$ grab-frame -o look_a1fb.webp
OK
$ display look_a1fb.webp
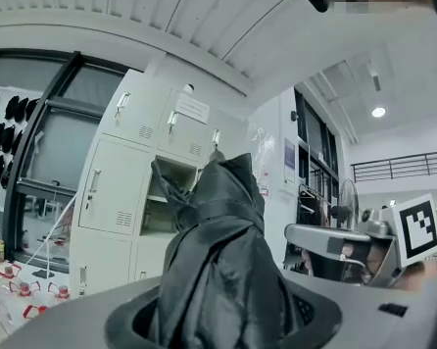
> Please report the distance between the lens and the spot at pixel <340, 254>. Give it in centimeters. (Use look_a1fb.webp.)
12.1
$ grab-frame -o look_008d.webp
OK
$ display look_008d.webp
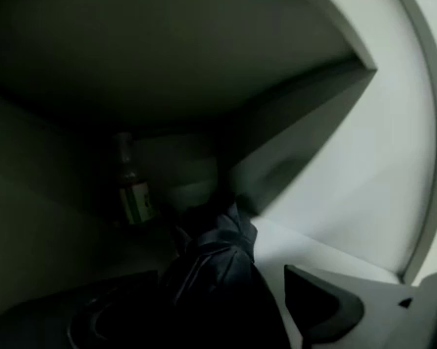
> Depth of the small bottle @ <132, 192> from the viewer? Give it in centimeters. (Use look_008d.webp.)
25.4
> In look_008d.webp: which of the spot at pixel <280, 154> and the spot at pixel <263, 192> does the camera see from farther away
spot at pixel <263, 192>
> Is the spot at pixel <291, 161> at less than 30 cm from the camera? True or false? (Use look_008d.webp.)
true
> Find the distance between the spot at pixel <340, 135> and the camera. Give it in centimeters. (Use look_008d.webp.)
13.3
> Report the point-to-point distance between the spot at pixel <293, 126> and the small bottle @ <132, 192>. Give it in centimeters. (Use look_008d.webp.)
28.8
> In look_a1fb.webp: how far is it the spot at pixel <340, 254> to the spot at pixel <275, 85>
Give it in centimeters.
199.8
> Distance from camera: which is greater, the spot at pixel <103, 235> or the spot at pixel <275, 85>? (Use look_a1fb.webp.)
spot at pixel <275, 85>
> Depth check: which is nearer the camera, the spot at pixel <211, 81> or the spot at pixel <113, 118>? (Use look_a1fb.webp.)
spot at pixel <113, 118>
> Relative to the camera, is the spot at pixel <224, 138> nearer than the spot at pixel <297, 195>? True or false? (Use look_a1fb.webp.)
true
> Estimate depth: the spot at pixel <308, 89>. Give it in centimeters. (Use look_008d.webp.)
15.0
